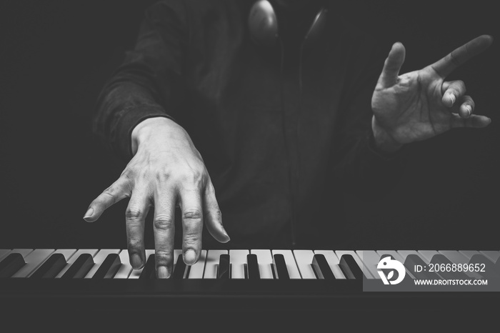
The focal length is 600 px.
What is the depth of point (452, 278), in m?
0.58
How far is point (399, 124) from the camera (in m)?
0.80
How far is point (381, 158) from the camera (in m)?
0.90
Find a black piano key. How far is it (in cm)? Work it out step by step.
Location: (447, 264)
Endpoints: (432, 256), (467, 279)
Size in pixels = √((467 - 432)² + (279 - 256)²) = 42 px
Actual size ≈ 4.2 cm
Distance = focal length × actual size / size in pixels = 600 × 4.2 / 42 = 60.0 cm
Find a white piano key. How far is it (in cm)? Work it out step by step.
Location: (460, 260)
Endpoints: (443, 250), (481, 278)
Size in pixels = √((481 - 443)² + (278 - 250)²) = 47 px
Actual size ≈ 4.9 cm
Distance = focal length × actual size / size in pixels = 600 × 4.9 / 47 = 62.6 cm
